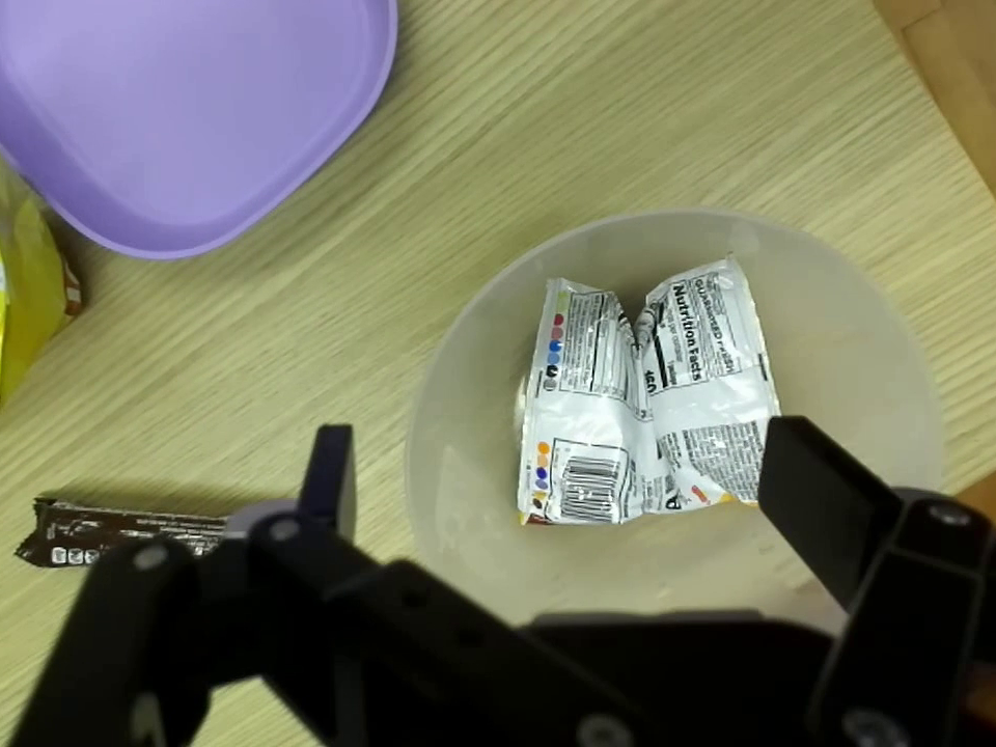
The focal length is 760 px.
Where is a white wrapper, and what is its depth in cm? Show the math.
Pixel: (652, 403)
Opposite edges: (525, 408), (770, 379)
Size in the image = sqrt((770 - 525)^2 + (408 - 379)^2) = 247 px
Actual size: about 10.5 cm
Depth = focal length * actual size / size in the image = 760 * 10.5 / 247 = 32.3 cm
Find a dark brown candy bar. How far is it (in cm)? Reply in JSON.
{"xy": [80, 530], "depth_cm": 37.7}
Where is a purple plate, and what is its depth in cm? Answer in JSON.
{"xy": [167, 107], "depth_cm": 35.5}
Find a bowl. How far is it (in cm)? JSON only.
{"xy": [707, 558], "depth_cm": 36.7}
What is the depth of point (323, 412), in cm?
38.1
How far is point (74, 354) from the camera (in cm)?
38.3
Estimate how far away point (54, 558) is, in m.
0.38
